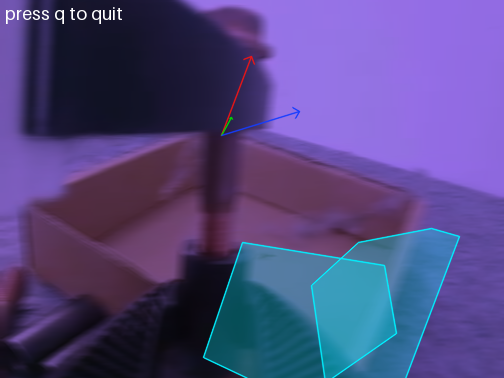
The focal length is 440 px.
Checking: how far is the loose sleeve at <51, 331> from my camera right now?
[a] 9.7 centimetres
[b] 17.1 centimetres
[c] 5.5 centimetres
[b]

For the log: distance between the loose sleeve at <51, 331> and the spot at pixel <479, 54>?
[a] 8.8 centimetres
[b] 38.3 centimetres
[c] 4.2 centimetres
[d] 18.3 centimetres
[b]

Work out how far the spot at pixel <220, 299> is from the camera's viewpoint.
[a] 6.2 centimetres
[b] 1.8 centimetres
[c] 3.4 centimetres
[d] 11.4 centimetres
[d]

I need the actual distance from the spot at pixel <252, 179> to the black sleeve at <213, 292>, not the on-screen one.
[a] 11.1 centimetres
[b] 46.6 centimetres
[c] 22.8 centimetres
[c]

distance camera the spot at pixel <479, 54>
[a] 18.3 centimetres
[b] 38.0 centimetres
[b]

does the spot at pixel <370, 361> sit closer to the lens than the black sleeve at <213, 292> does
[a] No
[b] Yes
[a]

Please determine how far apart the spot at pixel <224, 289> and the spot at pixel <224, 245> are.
1.2 centimetres

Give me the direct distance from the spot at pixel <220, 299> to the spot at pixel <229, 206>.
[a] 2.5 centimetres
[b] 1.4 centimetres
[a]

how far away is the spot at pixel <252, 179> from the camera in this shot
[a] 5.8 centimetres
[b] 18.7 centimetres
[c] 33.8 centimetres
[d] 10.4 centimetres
[c]

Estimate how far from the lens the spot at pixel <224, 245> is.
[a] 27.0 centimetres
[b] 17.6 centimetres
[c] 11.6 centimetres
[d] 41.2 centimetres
[c]

